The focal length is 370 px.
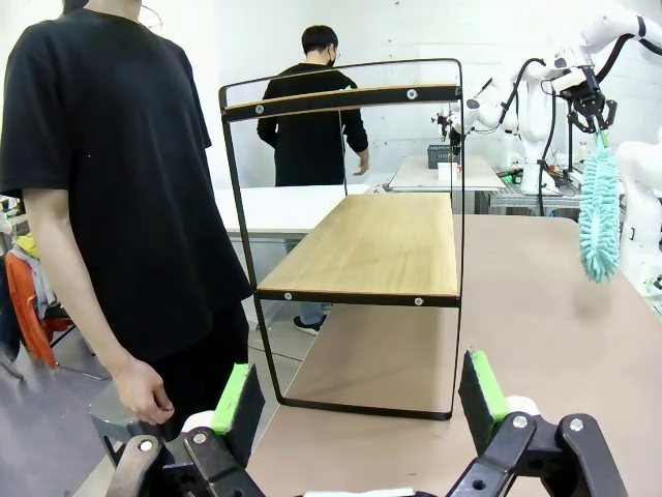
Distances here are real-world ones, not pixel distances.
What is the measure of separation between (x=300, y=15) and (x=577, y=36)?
2.831 metres

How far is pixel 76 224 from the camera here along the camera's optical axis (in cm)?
42.4

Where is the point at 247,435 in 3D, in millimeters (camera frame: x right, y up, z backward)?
(-31, -57, -116)

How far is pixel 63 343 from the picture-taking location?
6.278 ft

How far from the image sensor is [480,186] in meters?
1.685

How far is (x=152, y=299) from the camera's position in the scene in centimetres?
51.2

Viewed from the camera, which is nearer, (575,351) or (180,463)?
(180,463)

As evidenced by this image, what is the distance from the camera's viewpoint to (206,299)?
24.12 inches

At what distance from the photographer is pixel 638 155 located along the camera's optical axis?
694 mm

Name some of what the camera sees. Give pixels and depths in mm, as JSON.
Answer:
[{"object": "shelf", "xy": [372, 243], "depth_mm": 450}]

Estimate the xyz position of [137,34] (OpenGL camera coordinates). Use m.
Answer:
(-0.324, 0.373, -0.456)

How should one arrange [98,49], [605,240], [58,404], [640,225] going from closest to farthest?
1. [98,49]
2. [605,240]
3. [640,225]
4. [58,404]

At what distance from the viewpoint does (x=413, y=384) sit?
0.443 m

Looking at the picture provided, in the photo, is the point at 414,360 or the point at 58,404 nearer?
the point at 414,360

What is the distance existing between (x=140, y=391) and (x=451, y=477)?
0.429 metres

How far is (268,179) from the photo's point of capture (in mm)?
2325

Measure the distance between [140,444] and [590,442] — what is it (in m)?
0.124

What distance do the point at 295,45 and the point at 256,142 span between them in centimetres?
116.3
